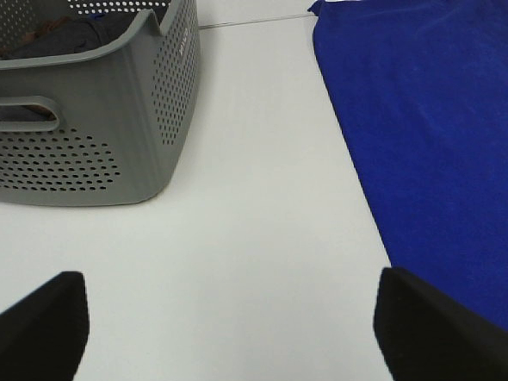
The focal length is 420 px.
To aim the arm at the perforated grey basket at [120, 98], jog it 9 cm left and 2 cm up.
The approach depth from the fingertips to the perforated grey basket is about 26 cm.
